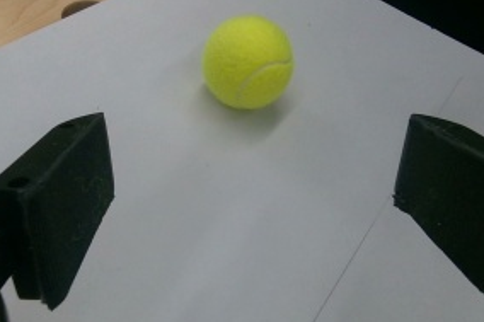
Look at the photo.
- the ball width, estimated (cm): 6.4
